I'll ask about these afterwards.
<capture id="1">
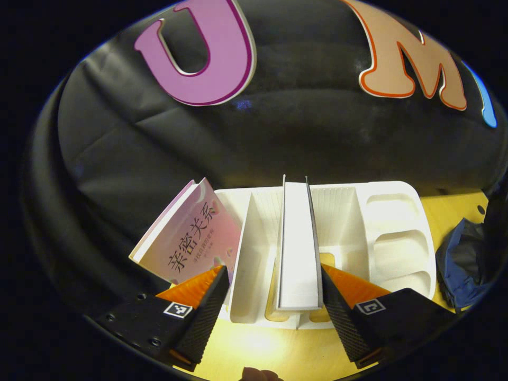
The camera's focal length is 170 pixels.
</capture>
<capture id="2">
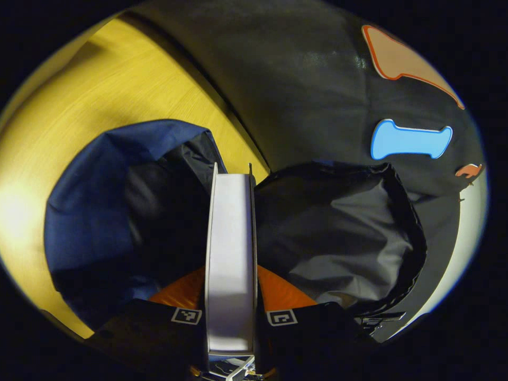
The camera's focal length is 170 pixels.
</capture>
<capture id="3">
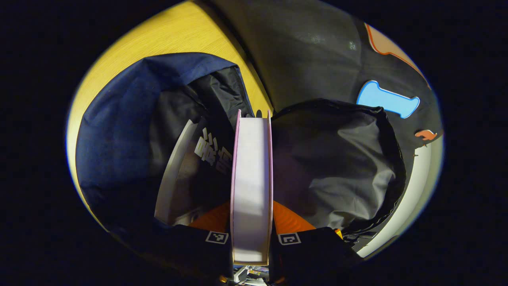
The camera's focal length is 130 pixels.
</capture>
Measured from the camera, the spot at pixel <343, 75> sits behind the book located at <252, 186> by 12.3 centimetres.
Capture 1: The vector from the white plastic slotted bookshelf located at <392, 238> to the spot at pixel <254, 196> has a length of 22.4 centimetres.
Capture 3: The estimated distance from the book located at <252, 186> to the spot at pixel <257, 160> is 2.5 centimetres.
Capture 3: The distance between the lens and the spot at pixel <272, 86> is 38.0 centimetres.
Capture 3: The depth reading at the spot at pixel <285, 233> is 6.8 centimetres.
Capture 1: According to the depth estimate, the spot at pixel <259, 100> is 24.6 centimetres from the camera.
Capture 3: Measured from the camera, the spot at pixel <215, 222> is 8.0 centimetres away.
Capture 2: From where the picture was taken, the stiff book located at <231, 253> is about 11.5 centimetres away.
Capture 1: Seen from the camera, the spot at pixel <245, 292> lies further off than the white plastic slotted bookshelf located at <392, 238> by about 4.7 centimetres.
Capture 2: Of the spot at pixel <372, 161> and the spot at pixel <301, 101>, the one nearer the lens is the spot at pixel <301, 101>.
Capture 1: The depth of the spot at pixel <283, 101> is 23.9 centimetres.
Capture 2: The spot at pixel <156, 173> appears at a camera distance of 17.4 centimetres.
